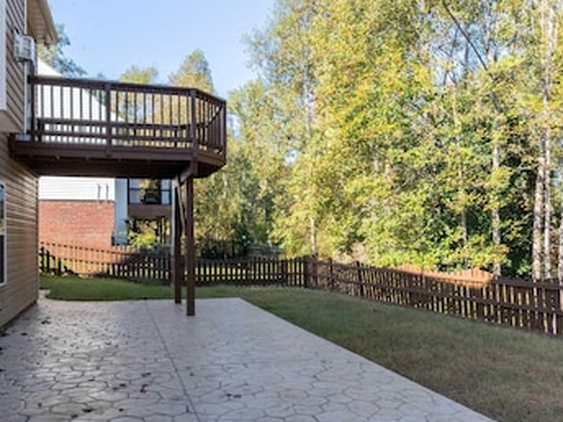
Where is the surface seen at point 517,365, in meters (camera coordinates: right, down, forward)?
(2.52, 1.66, 5.44)

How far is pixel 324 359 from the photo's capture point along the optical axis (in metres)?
5.85

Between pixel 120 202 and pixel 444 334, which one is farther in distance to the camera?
pixel 120 202

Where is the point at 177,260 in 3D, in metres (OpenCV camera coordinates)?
(-2.34, 1.13, 11.14)

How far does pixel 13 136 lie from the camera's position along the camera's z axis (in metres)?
7.62

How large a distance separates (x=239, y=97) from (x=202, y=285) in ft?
39.1

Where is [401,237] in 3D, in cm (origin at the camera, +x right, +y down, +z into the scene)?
(285, 67, 1218)

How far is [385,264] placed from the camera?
11.9m

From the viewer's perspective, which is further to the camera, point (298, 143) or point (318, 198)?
point (298, 143)

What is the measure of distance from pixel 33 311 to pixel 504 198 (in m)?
10.0

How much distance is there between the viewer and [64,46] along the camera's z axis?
34328mm

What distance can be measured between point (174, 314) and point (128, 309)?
3.90 feet

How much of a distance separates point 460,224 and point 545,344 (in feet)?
18.2

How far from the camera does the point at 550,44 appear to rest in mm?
9970

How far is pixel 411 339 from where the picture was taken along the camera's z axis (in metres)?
6.90

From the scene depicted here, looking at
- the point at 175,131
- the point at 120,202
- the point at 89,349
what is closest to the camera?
the point at 89,349

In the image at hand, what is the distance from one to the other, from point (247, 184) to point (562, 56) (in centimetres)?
1749

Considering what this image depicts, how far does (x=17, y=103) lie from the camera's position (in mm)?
6720

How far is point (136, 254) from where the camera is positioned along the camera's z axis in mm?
16161

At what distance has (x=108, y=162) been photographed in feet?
27.8

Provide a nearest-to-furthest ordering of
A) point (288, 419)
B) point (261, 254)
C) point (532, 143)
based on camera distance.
point (288, 419)
point (532, 143)
point (261, 254)

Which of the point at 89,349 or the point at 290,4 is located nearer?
the point at 89,349

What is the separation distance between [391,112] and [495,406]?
27.4ft
